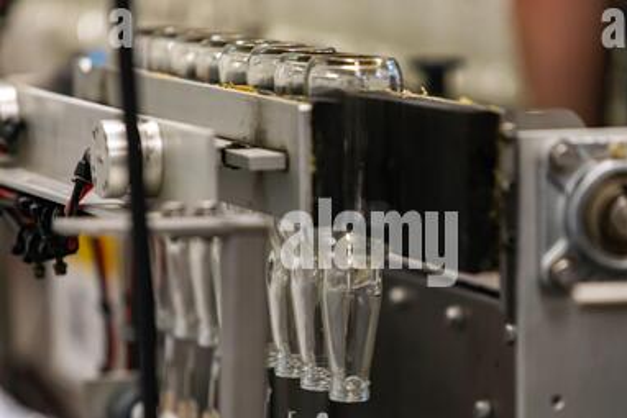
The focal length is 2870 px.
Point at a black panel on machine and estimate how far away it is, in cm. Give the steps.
Location: (411, 163)
Opposite edges: (314, 118), (493, 199)
Apparent span = sqrt((493 - 314)^2 + (199 - 118)^2) = 196 px
Actual span: about 13.0 cm
Depth = focal length * actual span / apparent span = 2870 * 13.0 / 196 = 190.4 cm
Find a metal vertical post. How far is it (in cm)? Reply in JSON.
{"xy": [245, 361], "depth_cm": 176.9}
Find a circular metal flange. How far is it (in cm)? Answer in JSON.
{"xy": [624, 213], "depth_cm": 184.4}
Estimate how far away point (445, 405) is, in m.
2.212
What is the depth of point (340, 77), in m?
2.033
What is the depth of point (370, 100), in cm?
194.9
